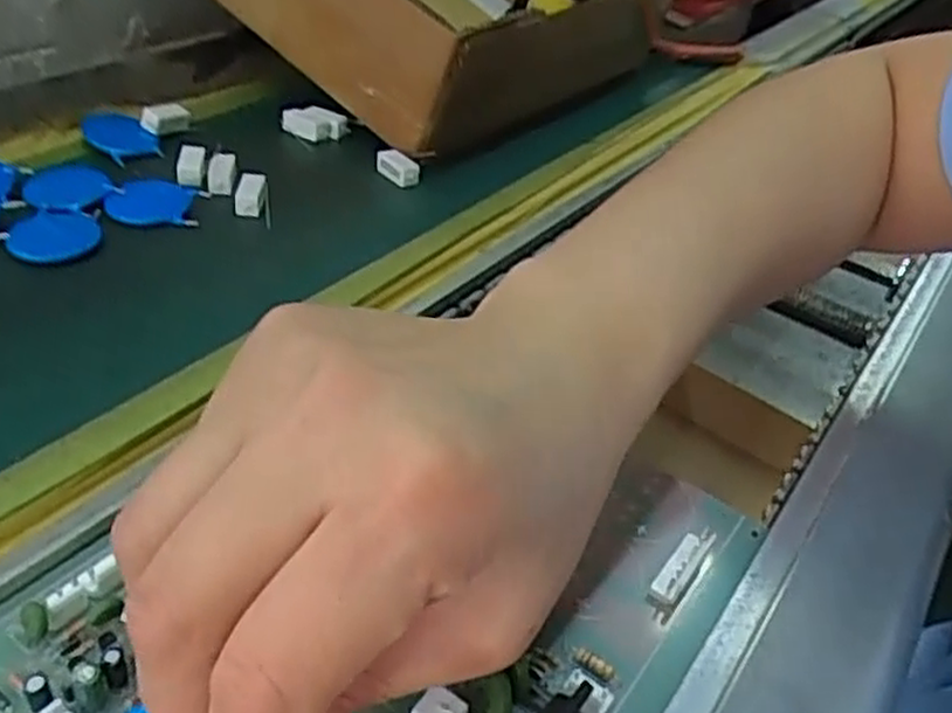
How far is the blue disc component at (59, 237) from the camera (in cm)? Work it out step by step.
Opposite edges: (4, 241), (101, 241)
True span ≈ 3.8 cm
Span in pixels = 101 − 4 = 97 px
Focal length ≈ 880 px
Depth = focal length × true span / span in pixels = 880 × 3.8 / 97 = 34.5 cm
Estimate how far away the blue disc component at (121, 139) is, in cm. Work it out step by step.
Opposite edges: (93, 112), (158, 155)
True span ≈ 3.6 cm
Span in pixels = √((158 − 93)² + (155 − 112)²) = 78 px
Depth = focal length × true span / span in pixels = 880 × 3.6 / 78 = 40.6 cm
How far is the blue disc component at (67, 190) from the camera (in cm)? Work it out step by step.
Opposite edges: (22, 188), (112, 188)
True span ≈ 3.7 cm
Span in pixels = 112 − 22 = 90 px
Depth = focal length × true span / span in pixels = 880 × 3.7 / 90 = 36.2 cm
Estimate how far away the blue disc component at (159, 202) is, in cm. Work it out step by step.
Opposite edges: (103, 202), (193, 202)
True span ≈ 3.8 cm
Span in pixels = 193 − 103 = 90 px
Depth = focal length × true span / span in pixels = 880 × 3.8 / 90 = 37.2 cm
